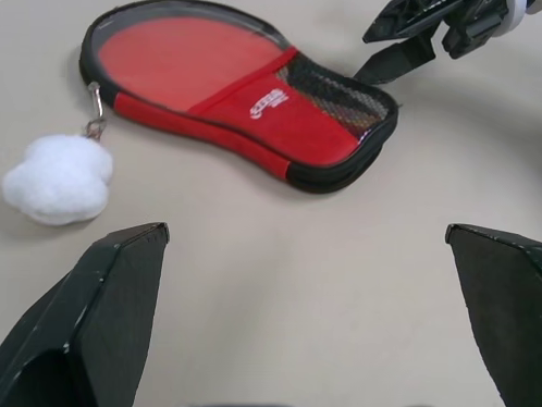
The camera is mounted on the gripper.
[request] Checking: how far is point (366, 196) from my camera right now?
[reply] approx. 11.3 in
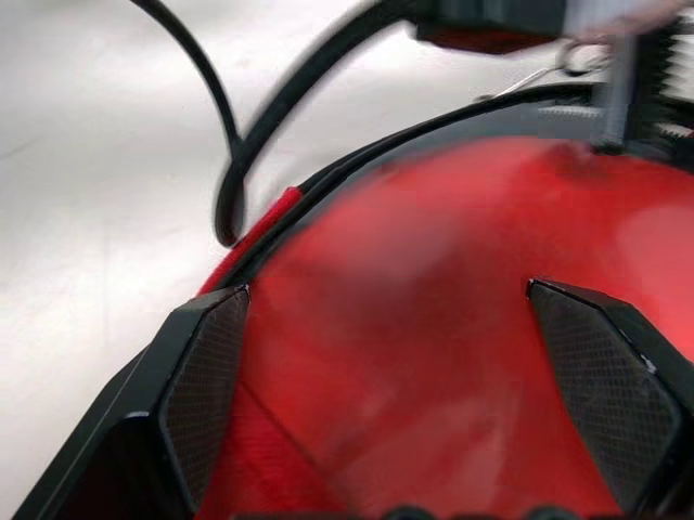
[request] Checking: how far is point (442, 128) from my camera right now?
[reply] approx. 5.2 in
